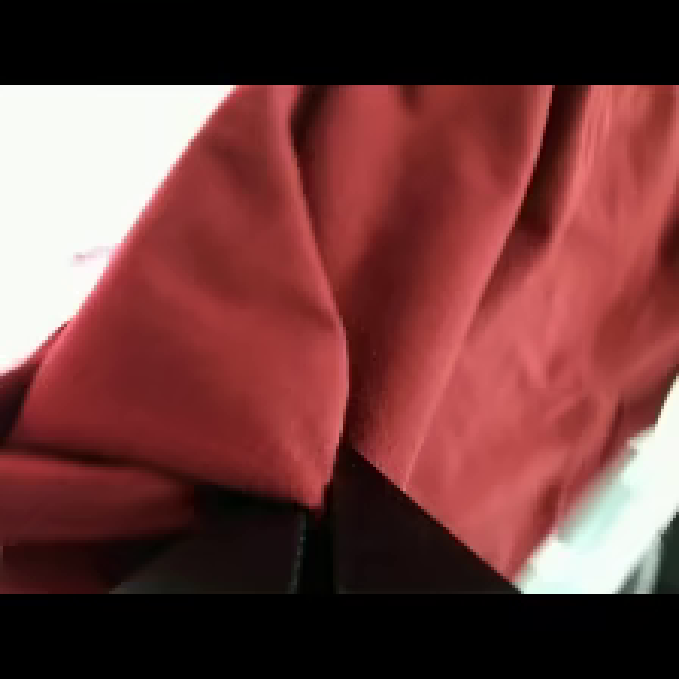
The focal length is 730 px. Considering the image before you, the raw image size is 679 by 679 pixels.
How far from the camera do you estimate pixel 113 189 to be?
18.0 cm

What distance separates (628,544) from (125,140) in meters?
0.619

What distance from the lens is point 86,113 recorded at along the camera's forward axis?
0.556 ft

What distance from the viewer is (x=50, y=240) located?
17.3cm

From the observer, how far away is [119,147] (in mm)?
178

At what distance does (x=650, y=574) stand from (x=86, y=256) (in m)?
0.728

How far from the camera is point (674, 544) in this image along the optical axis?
72.6 centimetres

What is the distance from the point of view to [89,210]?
0.177m

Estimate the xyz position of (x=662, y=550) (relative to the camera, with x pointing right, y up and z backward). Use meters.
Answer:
(0.347, -0.200, -0.731)

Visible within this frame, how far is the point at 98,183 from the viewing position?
0.177m

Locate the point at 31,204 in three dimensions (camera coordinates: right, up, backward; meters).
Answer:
(-0.065, 0.034, -0.167)

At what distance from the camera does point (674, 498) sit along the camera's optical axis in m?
0.713

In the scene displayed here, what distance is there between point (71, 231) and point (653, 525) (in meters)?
0.670

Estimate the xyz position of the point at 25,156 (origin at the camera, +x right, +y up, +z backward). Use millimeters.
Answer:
(-65, 44, -163)

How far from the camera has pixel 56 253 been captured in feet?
0.573
